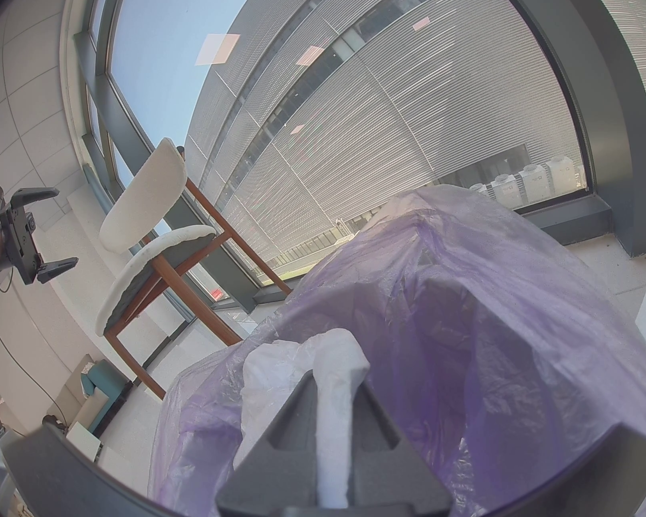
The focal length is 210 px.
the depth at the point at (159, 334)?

Around 2420 mm.

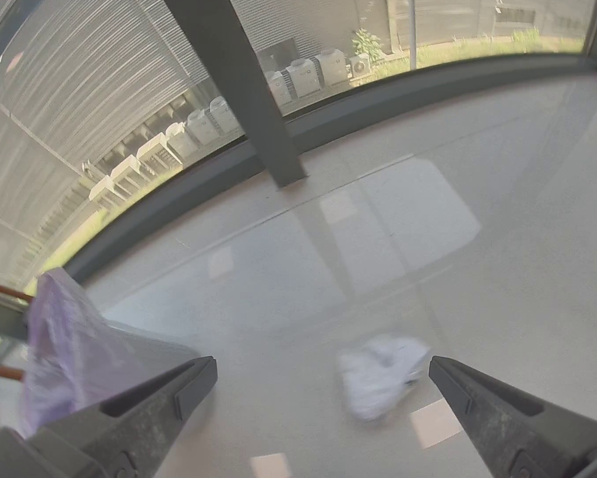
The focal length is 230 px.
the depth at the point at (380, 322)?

Around 302 mm.

